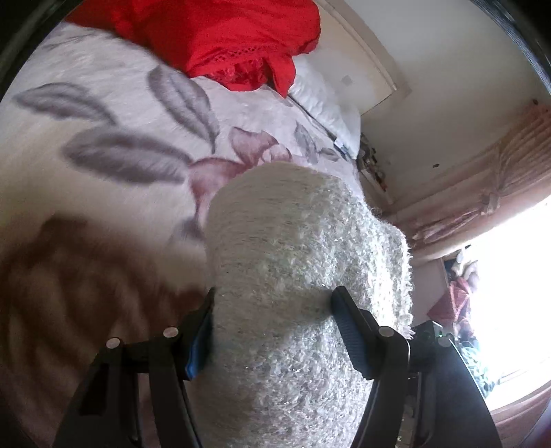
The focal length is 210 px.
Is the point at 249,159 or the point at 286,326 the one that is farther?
the point at 249,159

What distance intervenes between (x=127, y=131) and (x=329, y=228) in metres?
0.29

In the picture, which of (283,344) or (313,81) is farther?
(313,81)

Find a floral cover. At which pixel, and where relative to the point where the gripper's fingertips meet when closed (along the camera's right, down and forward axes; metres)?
(114, 145), offset (-0.207, -0.149, 0.059)

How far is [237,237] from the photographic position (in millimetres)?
107

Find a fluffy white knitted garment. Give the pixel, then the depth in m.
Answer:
(296, 262), 0.102 m

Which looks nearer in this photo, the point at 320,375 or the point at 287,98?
the point at 320,375

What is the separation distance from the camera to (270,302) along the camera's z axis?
9.4 centimetres

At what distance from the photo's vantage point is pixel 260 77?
47.4 centimetres

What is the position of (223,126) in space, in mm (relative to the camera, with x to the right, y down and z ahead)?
(-105, -210, 363)

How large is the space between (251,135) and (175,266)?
32.6cm

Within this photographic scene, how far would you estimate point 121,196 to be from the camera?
0.19 metres

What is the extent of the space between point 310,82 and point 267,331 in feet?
3.02

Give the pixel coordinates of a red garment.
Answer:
[220,38]

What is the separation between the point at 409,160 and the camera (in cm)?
134.2

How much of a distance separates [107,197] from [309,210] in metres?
0.21

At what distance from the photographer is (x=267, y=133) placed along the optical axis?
0.47 metres

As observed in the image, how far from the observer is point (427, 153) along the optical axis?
50.19 inches

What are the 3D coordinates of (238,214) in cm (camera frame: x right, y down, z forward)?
(-2.1, -1.1, 11.3)

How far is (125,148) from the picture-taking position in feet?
0.67
